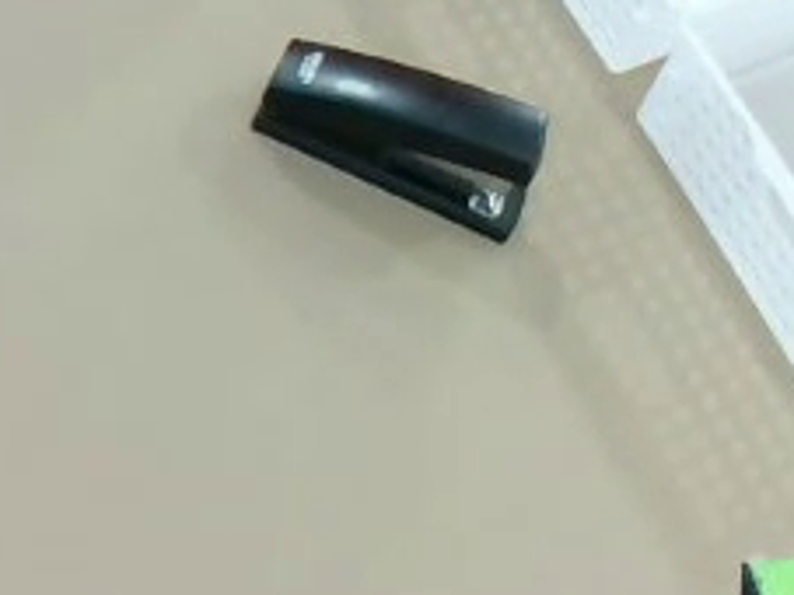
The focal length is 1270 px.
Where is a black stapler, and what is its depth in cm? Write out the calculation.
Pixel: (445, 145)
Opposite edges: (276, 68), (529, 180)
Size in pixels = √((529 - 276)² + (180 - 68)²) = 277 px
Real size ≈ 11.0 cm
Distance from the camera = focal length × real size / size in pixels = 1270 × 11.0 / 277 = 50.4 cm
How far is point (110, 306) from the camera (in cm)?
49.2
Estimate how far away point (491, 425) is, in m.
0.500
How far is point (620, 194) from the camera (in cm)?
55.5
